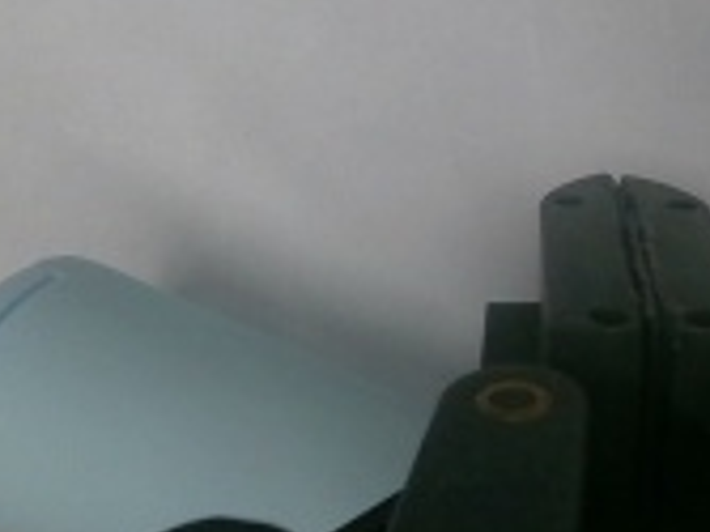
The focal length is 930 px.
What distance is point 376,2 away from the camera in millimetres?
122

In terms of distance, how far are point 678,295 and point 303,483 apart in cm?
3.5

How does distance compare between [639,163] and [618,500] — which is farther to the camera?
[639,163]

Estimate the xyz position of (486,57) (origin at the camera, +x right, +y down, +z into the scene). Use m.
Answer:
(0.017, -0.027, 0.118)

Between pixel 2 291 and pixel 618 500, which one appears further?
pixel 2 291

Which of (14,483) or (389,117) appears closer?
(14,483)

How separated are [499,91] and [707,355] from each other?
5.6cm

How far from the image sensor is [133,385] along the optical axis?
8.9cm

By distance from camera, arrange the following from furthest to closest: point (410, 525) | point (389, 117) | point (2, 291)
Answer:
point (389, 117)
point (2, 291)
point (410, 525)

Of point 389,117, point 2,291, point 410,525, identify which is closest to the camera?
point 410,525

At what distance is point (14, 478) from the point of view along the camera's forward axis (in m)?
0.097

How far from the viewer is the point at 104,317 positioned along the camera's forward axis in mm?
92

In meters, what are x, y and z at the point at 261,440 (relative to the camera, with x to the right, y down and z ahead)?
(-0.007, 0.015, 0.083)

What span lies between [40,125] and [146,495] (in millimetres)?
64

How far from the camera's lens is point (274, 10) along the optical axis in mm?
126

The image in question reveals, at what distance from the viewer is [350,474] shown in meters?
0.080

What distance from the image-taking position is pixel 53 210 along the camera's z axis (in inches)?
5.23

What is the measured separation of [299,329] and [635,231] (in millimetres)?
49

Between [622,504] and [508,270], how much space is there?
4.6 centimetres

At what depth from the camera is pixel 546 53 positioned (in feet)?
0.379

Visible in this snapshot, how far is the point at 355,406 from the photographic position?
0.085 meters

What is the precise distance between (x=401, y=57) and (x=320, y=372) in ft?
0.162

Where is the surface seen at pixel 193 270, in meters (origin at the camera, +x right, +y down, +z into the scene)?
(-0.020, 0.000, 0.127)
